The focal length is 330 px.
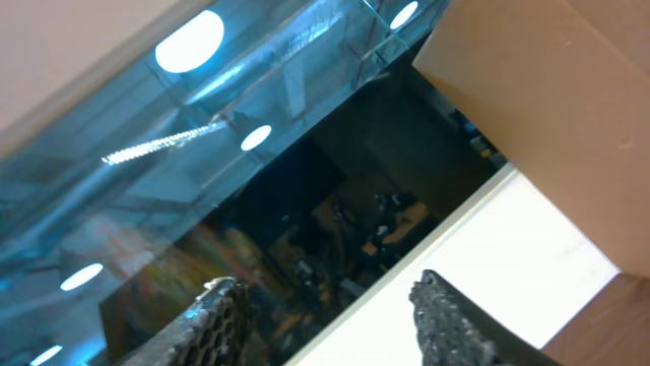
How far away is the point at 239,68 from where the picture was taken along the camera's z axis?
2.81m

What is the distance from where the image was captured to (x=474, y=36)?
68.4cm

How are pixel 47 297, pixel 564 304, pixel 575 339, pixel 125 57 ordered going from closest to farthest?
pixel 575 339, pixel 564 304, pixel 125 57, pixel 47 297

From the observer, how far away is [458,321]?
0.220 ft

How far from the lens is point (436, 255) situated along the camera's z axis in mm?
851

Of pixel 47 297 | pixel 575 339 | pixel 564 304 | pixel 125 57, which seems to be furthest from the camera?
pixel 47 297

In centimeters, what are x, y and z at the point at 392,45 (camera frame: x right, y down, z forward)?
(62.8, -121.3, 292.2)

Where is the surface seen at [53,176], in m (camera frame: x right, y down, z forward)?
(-2.207, -0.043, 2.679)

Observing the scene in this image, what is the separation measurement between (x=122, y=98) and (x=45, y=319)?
1.91 metres

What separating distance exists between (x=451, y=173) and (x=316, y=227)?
123.4 centimetres

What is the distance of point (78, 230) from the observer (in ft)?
8.80

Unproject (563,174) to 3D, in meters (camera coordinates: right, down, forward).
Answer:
(0.560, -0.017, 0.757)

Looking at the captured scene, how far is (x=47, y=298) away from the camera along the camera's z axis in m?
2.66

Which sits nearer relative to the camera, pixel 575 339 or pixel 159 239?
pixel 575 339

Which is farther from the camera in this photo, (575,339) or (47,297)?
(47,297)

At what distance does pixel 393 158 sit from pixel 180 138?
71.42 inches

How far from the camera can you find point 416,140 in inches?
110.98

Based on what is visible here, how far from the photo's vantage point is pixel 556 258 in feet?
2.81

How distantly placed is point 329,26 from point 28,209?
115.75 inches

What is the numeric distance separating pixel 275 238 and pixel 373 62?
5.774ft

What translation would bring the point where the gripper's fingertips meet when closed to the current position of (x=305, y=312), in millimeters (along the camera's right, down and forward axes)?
(-140, 1066, 2670)

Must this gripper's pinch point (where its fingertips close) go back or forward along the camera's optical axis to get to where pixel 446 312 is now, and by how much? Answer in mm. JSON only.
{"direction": "back", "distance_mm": 23}

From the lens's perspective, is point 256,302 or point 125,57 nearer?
point 125,57

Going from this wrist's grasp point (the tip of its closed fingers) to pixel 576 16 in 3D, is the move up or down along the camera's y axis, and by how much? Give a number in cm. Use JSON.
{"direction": "up", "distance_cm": 28.7}

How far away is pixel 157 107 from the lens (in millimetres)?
2739

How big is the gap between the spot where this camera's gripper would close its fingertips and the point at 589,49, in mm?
649

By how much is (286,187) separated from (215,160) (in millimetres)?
640
